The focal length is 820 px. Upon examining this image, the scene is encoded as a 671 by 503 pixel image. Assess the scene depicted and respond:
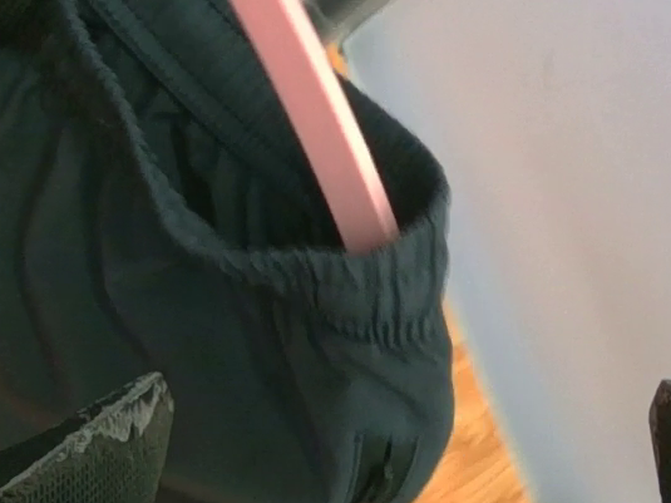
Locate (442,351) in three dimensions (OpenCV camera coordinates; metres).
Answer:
(0.032, 0.030, 0.238)

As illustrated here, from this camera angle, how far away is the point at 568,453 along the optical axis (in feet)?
2.954

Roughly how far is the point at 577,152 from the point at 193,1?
68.8 cm

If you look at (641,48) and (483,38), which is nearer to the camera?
(641,48)

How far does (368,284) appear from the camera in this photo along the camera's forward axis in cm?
20.9

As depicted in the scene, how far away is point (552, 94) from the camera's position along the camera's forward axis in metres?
0.863

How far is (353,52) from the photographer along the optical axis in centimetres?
104.3

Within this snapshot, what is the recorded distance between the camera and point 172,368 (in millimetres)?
243

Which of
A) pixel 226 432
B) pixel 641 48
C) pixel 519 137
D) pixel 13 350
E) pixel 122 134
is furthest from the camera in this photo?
pixel 519 137

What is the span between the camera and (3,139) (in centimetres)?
25.6

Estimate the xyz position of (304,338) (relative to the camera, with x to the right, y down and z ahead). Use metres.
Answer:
(-0.008, 0.023, 0.221)

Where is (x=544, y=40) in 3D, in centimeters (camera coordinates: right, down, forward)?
(22.5, -22.5, 86.4)

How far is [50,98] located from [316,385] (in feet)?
0.368

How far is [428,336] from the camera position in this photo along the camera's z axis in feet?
0.751

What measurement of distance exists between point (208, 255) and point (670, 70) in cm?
68.7

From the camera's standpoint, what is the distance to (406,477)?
0.253 meters

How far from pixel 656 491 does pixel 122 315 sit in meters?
0.756

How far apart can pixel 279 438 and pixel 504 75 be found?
2.422 ft

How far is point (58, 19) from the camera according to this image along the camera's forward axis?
0.229 meters

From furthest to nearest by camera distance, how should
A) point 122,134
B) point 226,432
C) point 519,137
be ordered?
point 519,137 > point 226,432 > point 122,134

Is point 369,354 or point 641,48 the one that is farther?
point 641,48

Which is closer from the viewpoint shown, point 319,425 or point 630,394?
point 319,425

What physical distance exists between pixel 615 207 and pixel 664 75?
13.9 centimetres
